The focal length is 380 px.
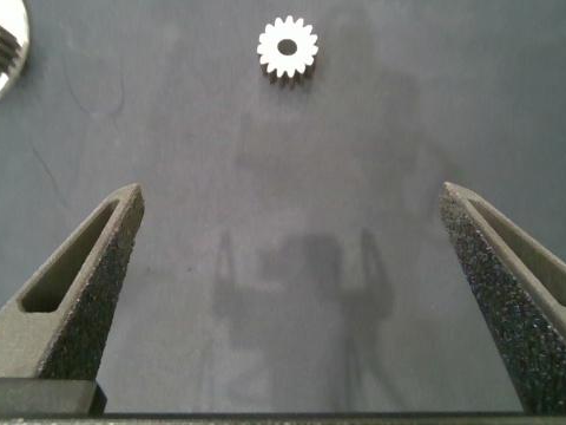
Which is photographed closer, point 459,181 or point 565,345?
point 565,345

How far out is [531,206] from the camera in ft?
0.926

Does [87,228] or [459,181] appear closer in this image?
[87,228]

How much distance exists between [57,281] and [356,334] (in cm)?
23.4

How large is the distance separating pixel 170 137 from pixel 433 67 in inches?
8.02

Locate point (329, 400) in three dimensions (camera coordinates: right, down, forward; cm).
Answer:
(3.3, 13.5, 27.7)

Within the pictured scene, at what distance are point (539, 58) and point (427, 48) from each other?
78mm

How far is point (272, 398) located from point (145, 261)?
0.139 m

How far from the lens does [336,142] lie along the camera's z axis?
28.8 centimetres

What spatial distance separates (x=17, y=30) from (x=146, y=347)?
27.6 cm

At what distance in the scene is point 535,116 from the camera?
0.286 m

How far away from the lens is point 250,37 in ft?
0.967

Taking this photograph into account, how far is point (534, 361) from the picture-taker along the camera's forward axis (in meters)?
0.084

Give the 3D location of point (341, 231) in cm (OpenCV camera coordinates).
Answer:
(4.2, 1.4, 28.5)

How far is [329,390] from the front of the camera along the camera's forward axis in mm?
278

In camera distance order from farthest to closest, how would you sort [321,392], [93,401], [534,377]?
1. [321,392]
2. [534,377]
3. [93,401]

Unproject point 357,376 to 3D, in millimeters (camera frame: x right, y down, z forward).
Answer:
(53, 117, 278)

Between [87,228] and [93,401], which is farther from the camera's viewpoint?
[87,228]

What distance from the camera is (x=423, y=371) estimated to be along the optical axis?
0.909 ft

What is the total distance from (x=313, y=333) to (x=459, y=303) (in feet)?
0.345

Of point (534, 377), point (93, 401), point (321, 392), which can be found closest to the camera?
point (93, 401)

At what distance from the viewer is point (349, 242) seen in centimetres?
28.4

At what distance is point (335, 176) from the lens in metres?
0.287
